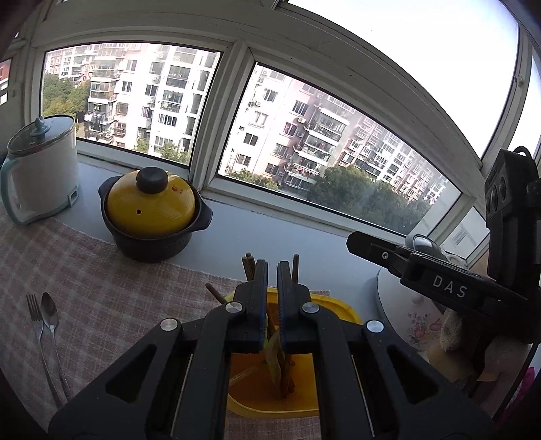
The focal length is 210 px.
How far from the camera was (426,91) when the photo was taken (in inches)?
13.83

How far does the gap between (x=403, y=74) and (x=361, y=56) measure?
151 millimetres

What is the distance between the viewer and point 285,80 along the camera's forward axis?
36.2 cm

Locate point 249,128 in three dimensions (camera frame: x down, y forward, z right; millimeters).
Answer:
(-187, 430, -47)

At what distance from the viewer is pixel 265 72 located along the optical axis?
350 millimetres

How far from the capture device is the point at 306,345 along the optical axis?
66 millimetres

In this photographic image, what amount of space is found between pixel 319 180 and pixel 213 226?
0.288 m

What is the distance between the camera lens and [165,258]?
11.43 inches

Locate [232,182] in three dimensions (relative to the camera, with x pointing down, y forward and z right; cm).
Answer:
(-7.7, 50.6, -9.5)

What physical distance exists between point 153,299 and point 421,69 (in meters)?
0.726

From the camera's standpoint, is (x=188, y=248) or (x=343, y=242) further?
(x=343, y=242)

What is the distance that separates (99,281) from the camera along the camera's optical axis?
0.215 metres

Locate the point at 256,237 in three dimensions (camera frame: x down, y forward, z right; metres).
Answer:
(0.049, 0.431, -0.030)

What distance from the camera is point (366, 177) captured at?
52.0cm

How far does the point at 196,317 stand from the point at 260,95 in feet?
1.371

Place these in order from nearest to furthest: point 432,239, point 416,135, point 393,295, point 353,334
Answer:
point 353,334 < point 393,295 < point 416,135 < point 432,239

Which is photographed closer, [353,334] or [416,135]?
[353,334]

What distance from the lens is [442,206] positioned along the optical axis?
602 millimetres

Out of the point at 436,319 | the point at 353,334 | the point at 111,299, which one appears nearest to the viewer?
the point at 353,334

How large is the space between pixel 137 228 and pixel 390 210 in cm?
67.4

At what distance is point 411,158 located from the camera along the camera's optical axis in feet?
1.566

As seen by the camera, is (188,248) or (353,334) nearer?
(353,334)

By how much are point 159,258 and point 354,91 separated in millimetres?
446
